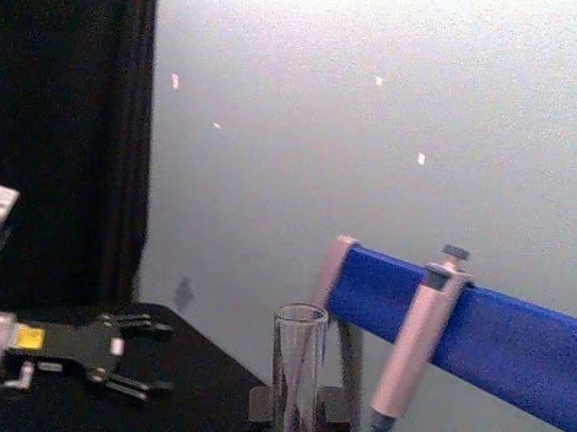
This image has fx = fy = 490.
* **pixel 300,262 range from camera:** 688 mm.
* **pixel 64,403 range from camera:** 578 mm.
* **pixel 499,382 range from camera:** 331 mm.
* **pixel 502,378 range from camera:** 330 mm.
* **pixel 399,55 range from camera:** 568 mm.
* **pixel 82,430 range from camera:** 531 mm.
